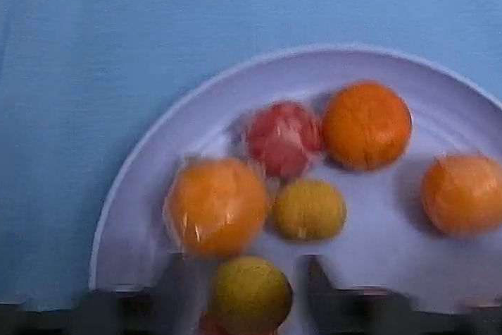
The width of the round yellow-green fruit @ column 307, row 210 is 2.9 cm.
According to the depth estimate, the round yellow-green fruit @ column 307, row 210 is 19.8 cm from the camera.
